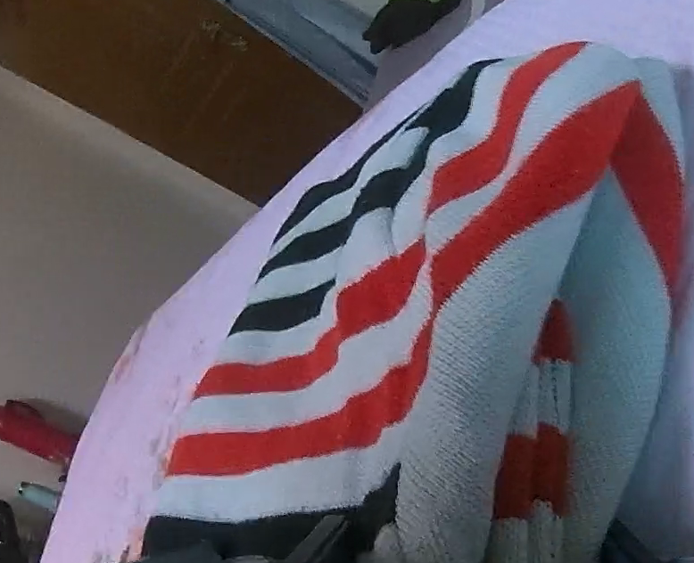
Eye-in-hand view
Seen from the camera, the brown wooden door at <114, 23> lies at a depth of 2.23 m.
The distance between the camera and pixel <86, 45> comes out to 2.33 m.
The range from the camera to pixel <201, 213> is 2.82 m.
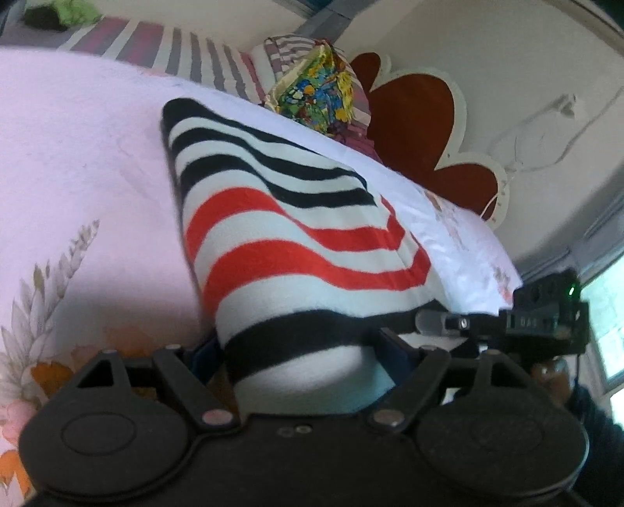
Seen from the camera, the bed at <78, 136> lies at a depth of 0.14 m.
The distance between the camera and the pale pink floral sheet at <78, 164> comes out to 0.14 m.
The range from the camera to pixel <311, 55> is 1.06 m.
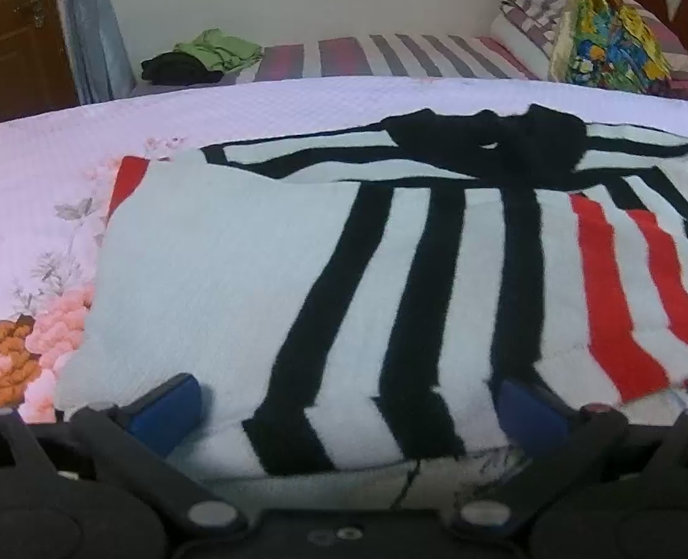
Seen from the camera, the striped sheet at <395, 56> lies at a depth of 1.37 m.
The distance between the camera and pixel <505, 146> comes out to 0.28 m.
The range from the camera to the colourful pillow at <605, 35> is 1.03 m.
